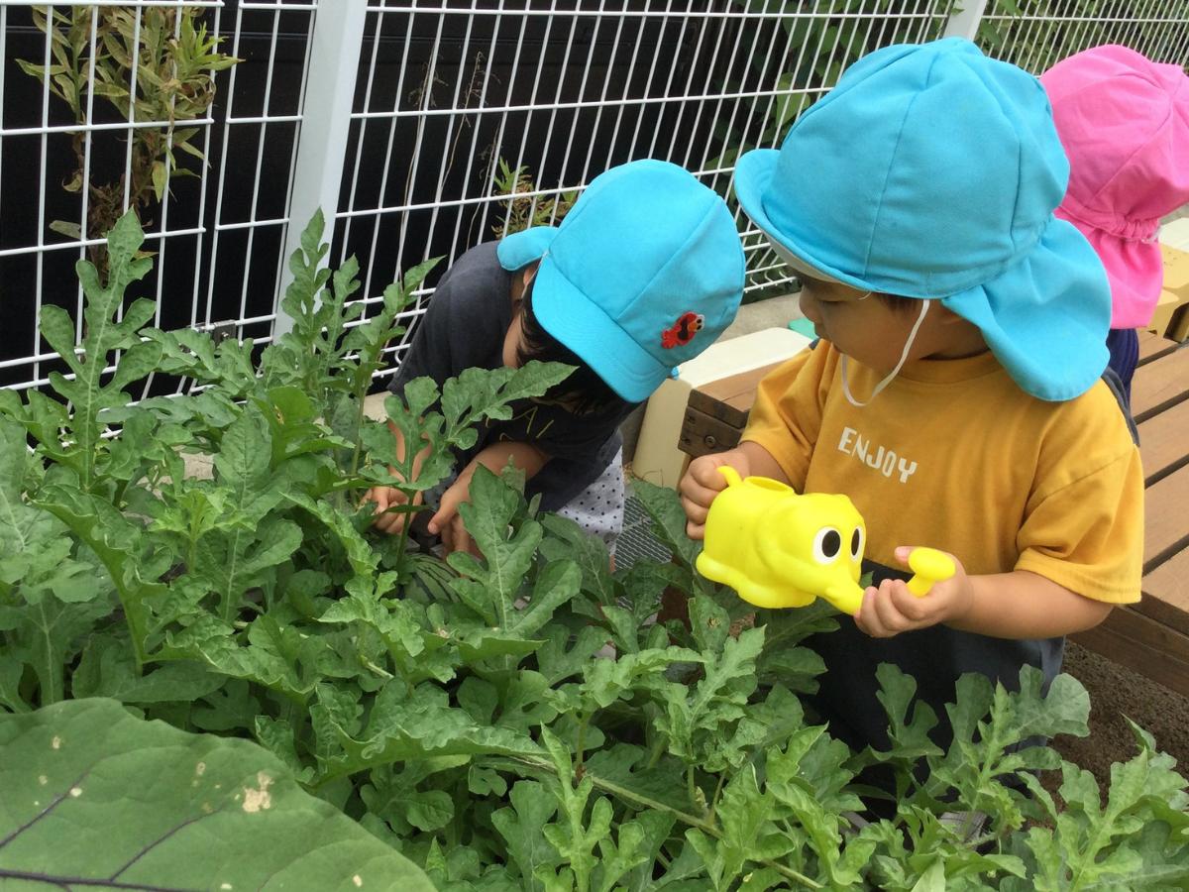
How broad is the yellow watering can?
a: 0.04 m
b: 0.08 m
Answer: b
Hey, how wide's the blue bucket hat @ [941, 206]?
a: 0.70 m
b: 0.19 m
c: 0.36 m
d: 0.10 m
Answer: b
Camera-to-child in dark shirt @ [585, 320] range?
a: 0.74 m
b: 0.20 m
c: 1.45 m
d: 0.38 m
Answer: c
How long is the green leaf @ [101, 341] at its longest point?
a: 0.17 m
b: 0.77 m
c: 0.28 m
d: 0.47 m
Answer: a
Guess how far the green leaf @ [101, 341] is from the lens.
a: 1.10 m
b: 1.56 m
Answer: a
